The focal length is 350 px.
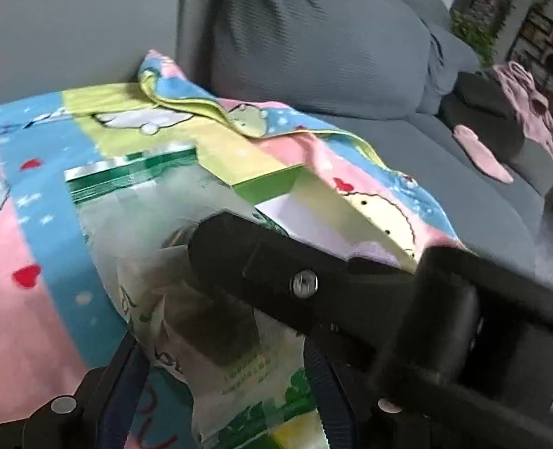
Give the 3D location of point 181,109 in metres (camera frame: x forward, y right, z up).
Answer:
(0.475, -0.132, 0.166)

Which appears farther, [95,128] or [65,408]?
[95,128]

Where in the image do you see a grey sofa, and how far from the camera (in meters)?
(318,38), 0.531 meters

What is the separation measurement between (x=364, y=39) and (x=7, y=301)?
0.68 m

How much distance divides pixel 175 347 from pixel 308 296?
44 mm

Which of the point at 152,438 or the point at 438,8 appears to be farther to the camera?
the point at 438,8

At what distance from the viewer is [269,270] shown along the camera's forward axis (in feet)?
0.23

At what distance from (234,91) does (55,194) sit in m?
0.36

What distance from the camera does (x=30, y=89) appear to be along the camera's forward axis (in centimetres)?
39.7

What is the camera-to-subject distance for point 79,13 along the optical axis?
39.8 cm

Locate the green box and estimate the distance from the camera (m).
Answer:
[272, 181], 0.300 m

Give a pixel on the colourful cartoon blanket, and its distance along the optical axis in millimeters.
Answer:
(3,232), 238 millimeters

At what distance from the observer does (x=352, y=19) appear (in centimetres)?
56.1

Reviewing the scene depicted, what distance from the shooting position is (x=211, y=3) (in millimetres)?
556

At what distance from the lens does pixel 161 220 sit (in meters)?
0.10

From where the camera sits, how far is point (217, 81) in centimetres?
57.7

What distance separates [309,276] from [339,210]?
0.816 ft

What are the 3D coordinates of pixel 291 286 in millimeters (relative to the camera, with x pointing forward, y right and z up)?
(64, 3, -11)

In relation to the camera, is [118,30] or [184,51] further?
[184,51]

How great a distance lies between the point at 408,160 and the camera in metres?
0.69
